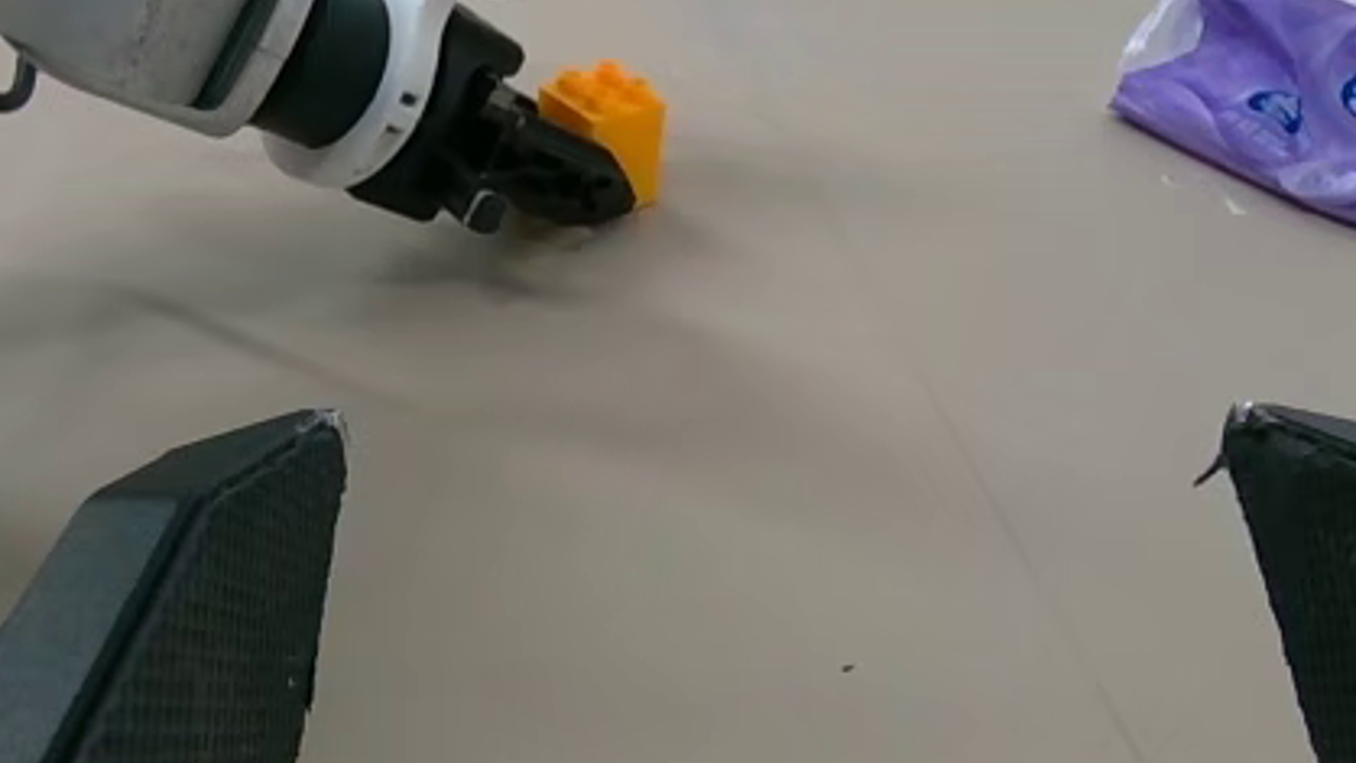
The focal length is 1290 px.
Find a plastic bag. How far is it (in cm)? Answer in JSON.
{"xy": [1283, 82], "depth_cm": 51.3}
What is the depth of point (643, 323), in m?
0.379
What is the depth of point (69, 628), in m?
0.067
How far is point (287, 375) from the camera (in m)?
0.338
